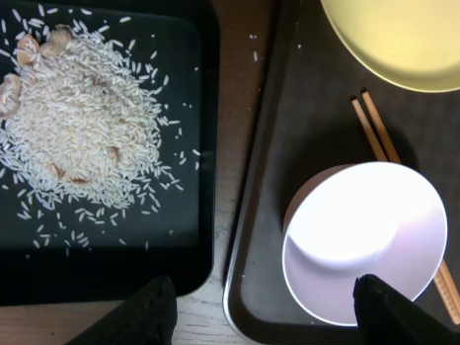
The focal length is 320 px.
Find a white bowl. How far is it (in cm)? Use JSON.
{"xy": [364, 227], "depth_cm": 26.2}
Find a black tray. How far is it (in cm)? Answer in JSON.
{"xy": [9, 273], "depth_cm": 21.4}
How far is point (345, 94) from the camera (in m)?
0.235
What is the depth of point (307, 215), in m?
0.249
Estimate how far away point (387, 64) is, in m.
0.234
